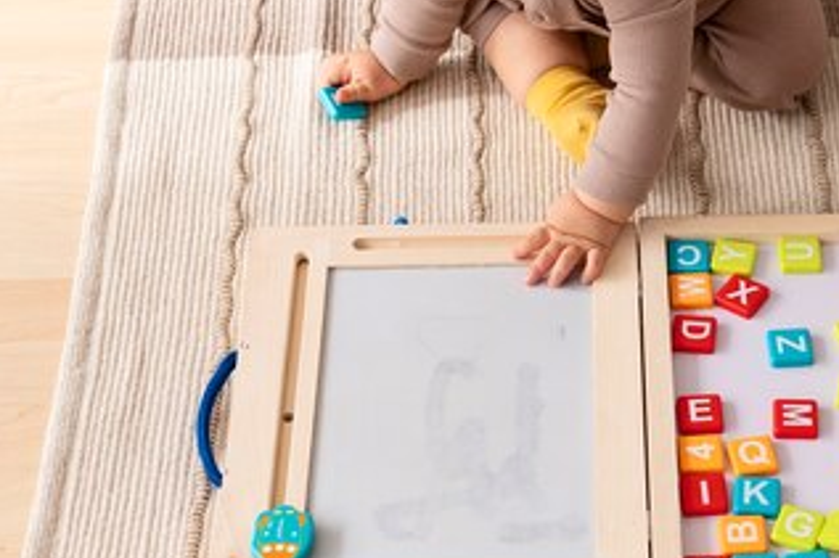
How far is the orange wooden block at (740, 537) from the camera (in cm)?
120.0
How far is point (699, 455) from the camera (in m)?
1.24
